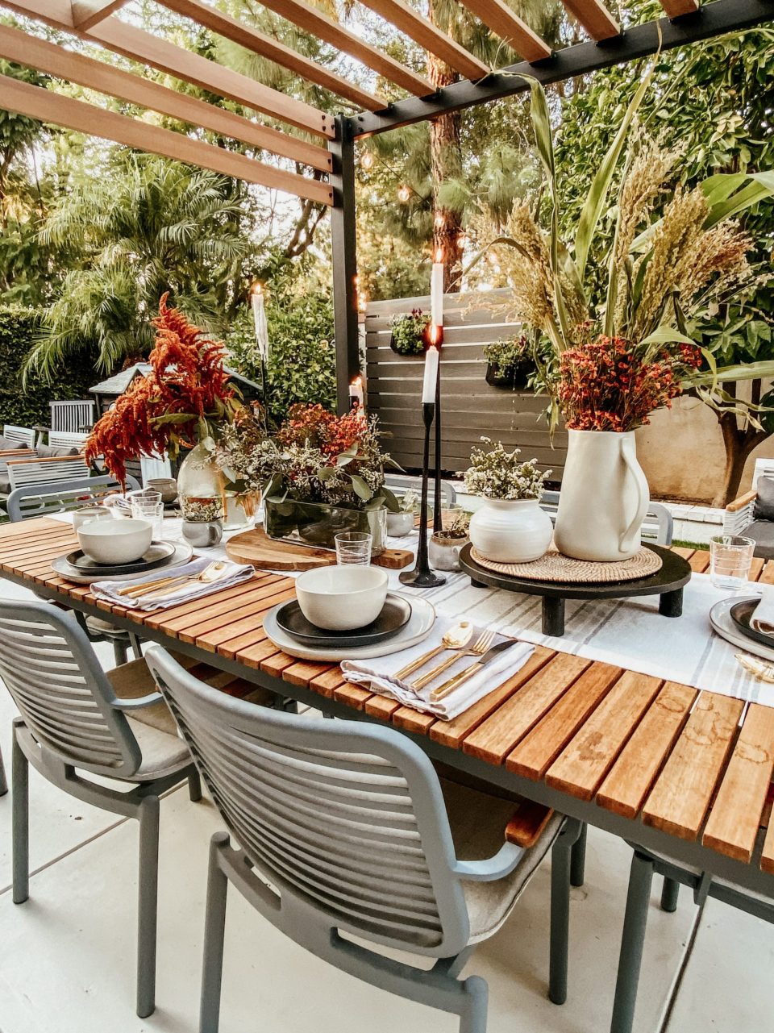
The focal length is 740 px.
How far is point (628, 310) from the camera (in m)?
1.337
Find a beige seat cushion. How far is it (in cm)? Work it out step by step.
Location: (160, 717)
Opposite edges: (135, 738), (224, 672)
Size in pixels = √((224 - 135)² + (738 - 672)²) = 111 px
Real size ≈ 21.2 cm
Depth = focal length · real size / size in pixels = 740 · 21.2 / 111 = 141.3 cm
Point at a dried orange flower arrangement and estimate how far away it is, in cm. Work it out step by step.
Location: (168, 397)
Opposite edges: (110, 472), (212, 342)
Size in pixels = √((212 - 110)² + (472 - 342)²) = 165 px
Real size ≈ 39.0 cm
Depth = focal length · real size / size in pixels = 740 · 39.0 / 165 = 174.9 cm
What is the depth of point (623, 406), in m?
1.281
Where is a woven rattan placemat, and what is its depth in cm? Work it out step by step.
Location: (576, 567)
Opposite edges: (470, 557), (660, 567)
Size in pixels = √((660 - 470)² + (567 - 557)²) = 190 px
Real size ≈ 33.0 cm
Depth = focal length · real size / size in pixels = 740 · 33.0 / 190 = 128.5 cm
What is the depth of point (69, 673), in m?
1.169
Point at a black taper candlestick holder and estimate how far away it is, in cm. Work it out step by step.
Location: (422, 561)
Opposite edges: (421, 585), (429, 401)
Size in pixels = √((429 - 421)² + (585 - 401)²) = 184 px
Real size ≈ 36.0 cm
Depth = focal length · real size / size in pixels = 740 · 36.0 / 184 = 144.8 cm
